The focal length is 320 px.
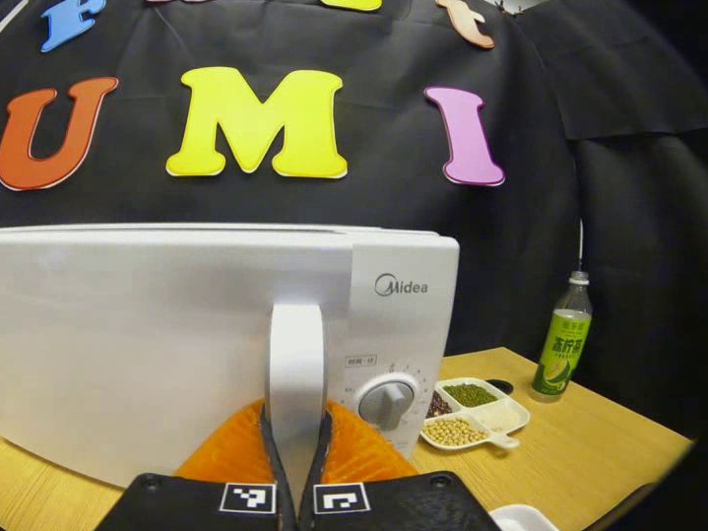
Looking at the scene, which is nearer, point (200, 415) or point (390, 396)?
point (200, 415)

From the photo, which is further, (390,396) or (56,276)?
(390,396)

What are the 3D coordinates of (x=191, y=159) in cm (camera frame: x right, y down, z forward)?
(-28.8, -22.4, 48.7)

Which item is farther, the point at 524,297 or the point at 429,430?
the point at 524,297

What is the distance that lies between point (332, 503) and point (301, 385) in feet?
0.188

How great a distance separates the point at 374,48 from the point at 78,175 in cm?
71.3

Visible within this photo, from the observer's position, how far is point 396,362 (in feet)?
0.548

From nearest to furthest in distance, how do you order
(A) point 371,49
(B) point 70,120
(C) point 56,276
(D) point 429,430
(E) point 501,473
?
(C) point 56,276
(E) point 501,473
(D) point 429,430
(B) point 70,120
(A) point 371,49

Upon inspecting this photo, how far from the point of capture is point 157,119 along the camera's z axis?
1.492ft

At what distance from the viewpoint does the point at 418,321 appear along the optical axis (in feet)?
0.547

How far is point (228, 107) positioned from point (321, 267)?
54.9 centimetres

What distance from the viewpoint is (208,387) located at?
0.425 feet

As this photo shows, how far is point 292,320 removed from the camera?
0.125 meters

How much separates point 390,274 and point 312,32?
28.90 inches

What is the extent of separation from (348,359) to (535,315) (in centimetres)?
75.5

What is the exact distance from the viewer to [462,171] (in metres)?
0.629

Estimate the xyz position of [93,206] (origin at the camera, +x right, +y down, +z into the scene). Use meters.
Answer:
(-0.470, -0.128, 0.421)

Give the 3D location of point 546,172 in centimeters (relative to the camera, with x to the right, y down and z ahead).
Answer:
(53.1, -27.6, 70.6)

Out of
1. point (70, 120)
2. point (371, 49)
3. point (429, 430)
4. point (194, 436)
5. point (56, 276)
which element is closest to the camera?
point (56, 276)

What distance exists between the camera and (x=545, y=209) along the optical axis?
70.9cm

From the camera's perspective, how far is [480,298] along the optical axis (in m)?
0.669

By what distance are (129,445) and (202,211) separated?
47.2 centimetres

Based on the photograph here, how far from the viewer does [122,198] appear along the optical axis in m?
0.445
